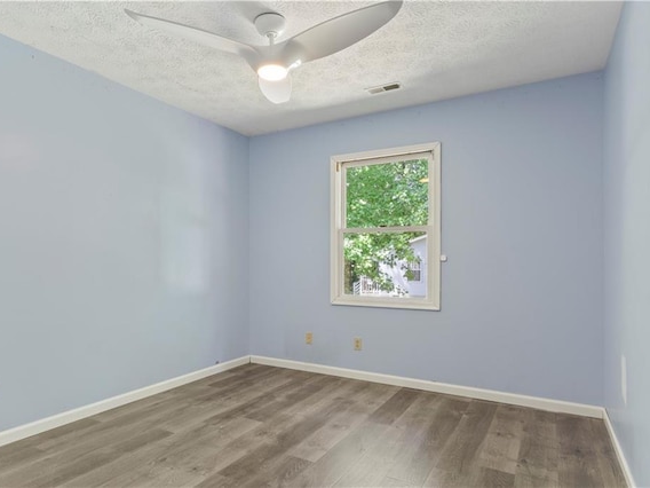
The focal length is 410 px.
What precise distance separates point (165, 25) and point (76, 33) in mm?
977

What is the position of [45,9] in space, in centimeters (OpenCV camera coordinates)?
(-155, -130, 226)

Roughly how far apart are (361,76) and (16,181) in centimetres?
246

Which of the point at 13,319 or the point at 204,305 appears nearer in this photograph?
the point at 13,319

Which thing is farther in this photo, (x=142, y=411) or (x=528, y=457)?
(x=142, y=411)

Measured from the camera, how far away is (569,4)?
2284mm

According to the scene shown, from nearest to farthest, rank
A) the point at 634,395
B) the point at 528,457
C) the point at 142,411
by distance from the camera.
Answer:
the point at 634,395 < the point at 528,457 < the point at 142,411

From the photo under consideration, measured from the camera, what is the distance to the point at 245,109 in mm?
3838

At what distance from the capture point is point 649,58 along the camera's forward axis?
169 cm

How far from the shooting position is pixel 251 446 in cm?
252

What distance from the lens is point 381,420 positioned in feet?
9.69

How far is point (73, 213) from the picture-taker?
2.90 metres

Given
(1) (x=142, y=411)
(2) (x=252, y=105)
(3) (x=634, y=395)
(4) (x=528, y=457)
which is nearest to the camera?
(3) (x=634, y=395)

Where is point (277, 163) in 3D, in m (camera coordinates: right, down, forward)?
(-0.53, -0.89, 4.55)

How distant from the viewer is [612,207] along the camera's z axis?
2.66 m

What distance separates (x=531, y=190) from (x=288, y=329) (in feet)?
8.68

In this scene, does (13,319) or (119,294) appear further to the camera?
(119,294)

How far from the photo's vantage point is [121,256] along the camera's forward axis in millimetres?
3245

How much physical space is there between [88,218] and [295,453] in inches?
85.9

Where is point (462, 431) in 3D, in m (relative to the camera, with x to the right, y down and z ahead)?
(0.91, 1.24, 2.77)

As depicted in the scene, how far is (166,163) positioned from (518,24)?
2873 mm

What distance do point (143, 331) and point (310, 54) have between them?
101 inches

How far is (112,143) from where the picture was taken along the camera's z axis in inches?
125
